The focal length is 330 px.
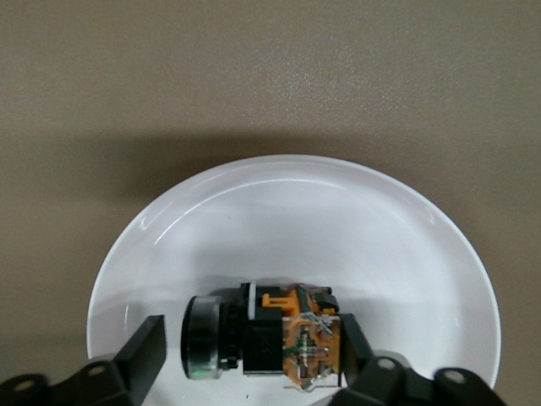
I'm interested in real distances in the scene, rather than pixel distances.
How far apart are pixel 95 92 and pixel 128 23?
0.033 m

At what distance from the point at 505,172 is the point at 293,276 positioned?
0.107 meters

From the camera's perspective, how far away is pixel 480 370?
0.489ft

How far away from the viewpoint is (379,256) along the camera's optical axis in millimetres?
150

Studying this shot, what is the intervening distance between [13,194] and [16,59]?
0.061 metres

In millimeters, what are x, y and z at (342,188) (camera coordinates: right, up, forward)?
(31, 7, 142)

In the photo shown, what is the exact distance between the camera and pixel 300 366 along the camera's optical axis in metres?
0.136

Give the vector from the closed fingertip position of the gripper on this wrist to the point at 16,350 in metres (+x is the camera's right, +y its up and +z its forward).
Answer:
(-0.125, -0.018, 0.009)

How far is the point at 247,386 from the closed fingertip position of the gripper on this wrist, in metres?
0.036

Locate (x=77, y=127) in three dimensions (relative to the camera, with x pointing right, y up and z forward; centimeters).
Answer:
(-8.8, 3.5, 14.6)

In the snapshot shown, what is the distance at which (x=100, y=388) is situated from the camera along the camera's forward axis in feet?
0.320

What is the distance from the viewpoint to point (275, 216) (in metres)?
0.147

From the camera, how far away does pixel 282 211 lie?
0.147m

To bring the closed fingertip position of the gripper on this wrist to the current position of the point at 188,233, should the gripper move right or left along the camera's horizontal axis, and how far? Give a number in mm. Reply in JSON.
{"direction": "left", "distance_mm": 28}

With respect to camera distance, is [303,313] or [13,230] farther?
[13,230]

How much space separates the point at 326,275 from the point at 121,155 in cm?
11.0

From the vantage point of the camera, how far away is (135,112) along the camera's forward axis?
0.144 meters

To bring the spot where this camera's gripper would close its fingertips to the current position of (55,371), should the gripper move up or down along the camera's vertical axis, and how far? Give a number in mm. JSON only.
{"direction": "down", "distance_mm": 31}

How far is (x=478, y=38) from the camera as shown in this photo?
0.439 ft

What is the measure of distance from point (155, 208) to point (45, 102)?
0.071m

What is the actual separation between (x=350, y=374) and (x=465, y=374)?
44 mm

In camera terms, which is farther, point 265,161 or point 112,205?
point 112,205

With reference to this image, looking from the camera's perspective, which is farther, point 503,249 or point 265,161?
point 503,249

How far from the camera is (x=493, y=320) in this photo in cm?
14.2

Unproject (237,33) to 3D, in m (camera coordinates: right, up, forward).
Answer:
(-0.015, 0.071, 0.136)
